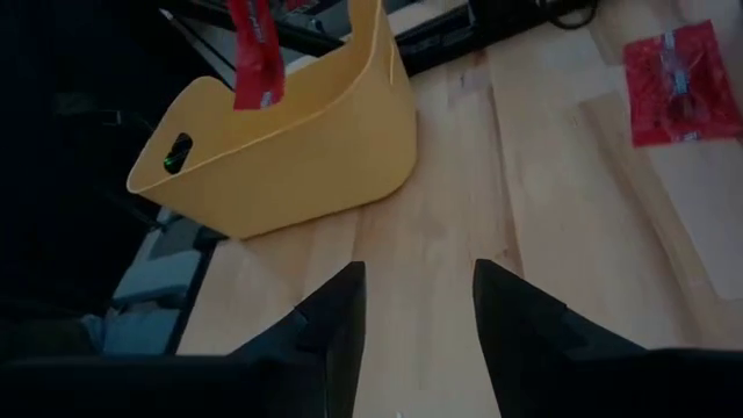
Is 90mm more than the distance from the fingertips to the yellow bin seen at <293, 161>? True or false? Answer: False
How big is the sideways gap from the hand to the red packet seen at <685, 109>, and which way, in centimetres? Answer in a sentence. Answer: The left/right gap between the gripper fingers and the red packet seen at <685, 109> measures 20.2cm to the right.
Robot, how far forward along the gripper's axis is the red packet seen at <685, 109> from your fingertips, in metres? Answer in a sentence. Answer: Along the gripper's pointing direction, the red packet seen at <685, 109> lies ahead of the fingertips by 0.167m.
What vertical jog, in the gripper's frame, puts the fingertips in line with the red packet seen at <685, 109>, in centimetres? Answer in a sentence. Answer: In the tool frame, the vertical correction needed to align with the red packet seen at <685, 109> is 3.1cm up.
